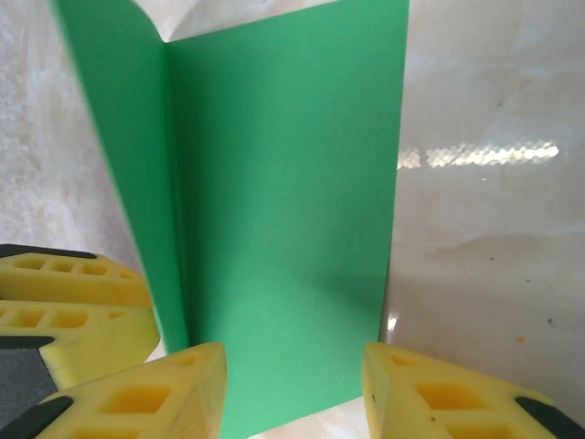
Q: Depth-wise, which is further back, the spot at pixel column 288, row 60 or the spot at pixel column 192, row 307?
A: spot at pixel column 192, row 307
Q: Find the distance between the plane @ column 284, row 230 and the camera. Answer in mm. Leave out the unit.
A: 108
Q: what depth is the spot at pixel column 527, row 89 at
Answer in mm. Leave out the unit.
A: 68
Q: Depth to the spot at pixel column 283, row 40, please. Answer in mm. Leave out the unit.
A: 98
Q: Give me the range from the camera to the spot at pixel column 494, row 218. Answer in mm. Leave out the unit.
A: 76
Q: The spot at pixel column 177, row 282 or the spot at pixel column 377, row 283: which one is farther away from the camera?
A: spot at pixel column 177, row 282
Q: Could you tell me how far apart the spot at pixel column 377, row 283 and the plane @ column 284, row 230 really are (mm)? Leave out the unit.
A: 31
